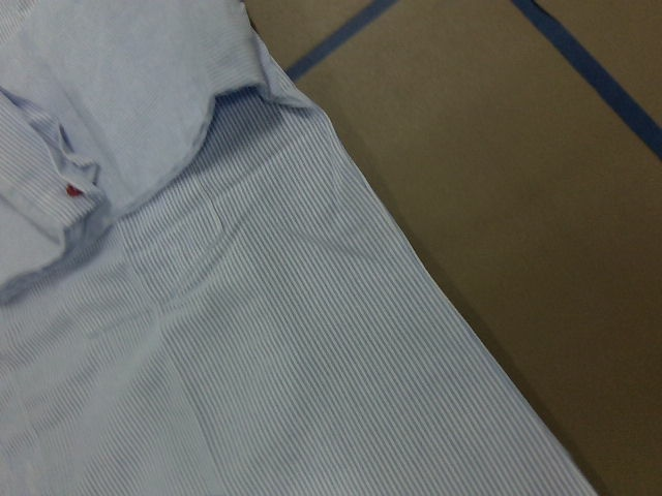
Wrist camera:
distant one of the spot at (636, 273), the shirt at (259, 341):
shirt at (259, 341)
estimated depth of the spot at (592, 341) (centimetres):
21.4
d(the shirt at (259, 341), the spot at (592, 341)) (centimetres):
16.2
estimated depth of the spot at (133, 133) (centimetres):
29.9
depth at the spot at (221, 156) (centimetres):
28.2
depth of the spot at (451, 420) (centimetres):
22.6
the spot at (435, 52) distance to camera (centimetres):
25.5
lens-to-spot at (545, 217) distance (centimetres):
22.7
